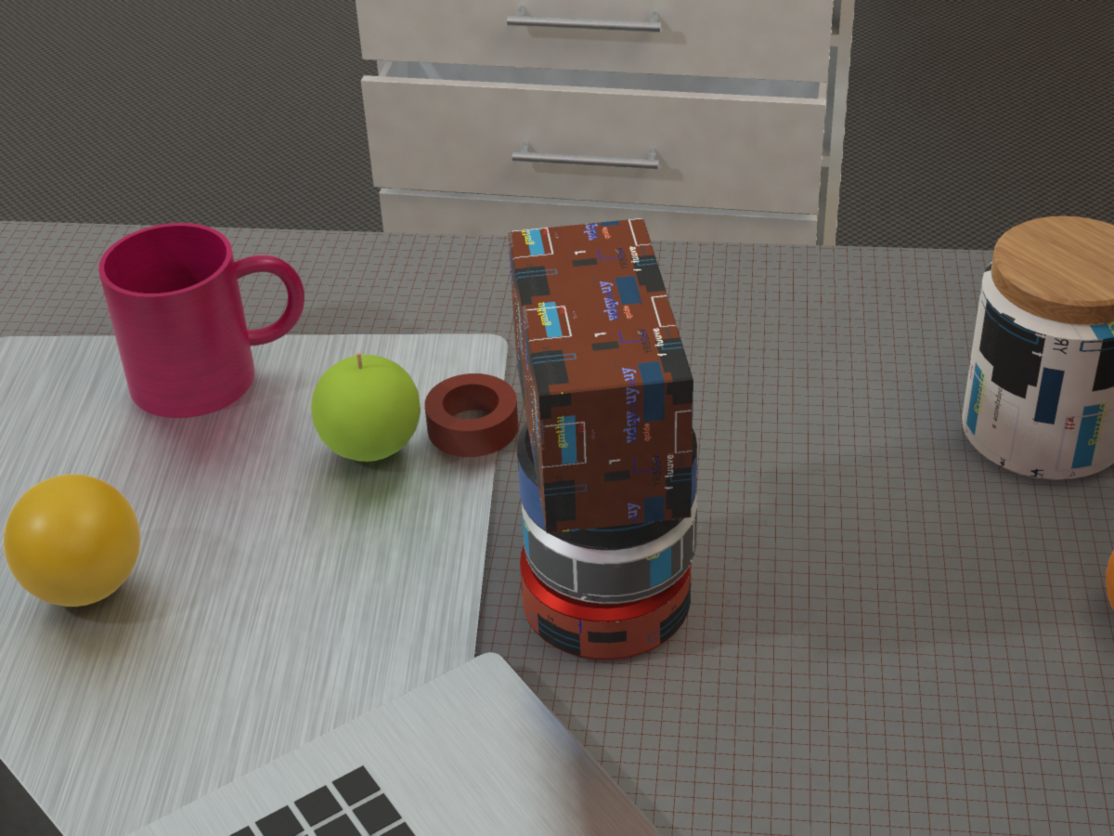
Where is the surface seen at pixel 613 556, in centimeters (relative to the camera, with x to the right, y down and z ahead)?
(2.6, 6.4, 77.8)

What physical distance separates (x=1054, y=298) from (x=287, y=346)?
17.89 inches

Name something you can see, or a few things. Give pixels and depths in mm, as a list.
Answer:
- box (601, 376): 695 mm
- ball (71, 540): 815 mm

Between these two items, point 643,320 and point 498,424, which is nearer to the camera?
point 643,320

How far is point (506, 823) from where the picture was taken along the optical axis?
0.728 m

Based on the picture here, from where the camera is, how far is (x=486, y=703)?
78.1 centimetres

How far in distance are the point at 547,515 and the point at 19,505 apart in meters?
0.281

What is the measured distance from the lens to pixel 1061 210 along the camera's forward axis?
9.287 ft

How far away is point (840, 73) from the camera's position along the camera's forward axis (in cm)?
196.3

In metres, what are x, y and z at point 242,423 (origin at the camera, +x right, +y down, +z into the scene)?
(-0.182, 0.003, 0.969)

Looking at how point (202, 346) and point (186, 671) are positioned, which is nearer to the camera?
point (186, 671)

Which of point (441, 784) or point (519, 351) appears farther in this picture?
point (519, 351)

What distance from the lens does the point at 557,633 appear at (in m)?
0.814

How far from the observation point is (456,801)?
738 millimetres

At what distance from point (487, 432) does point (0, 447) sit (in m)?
0.283

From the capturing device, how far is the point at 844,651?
2.683 ft

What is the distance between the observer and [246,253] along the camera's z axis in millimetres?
1113

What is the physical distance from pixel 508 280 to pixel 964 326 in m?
0.287
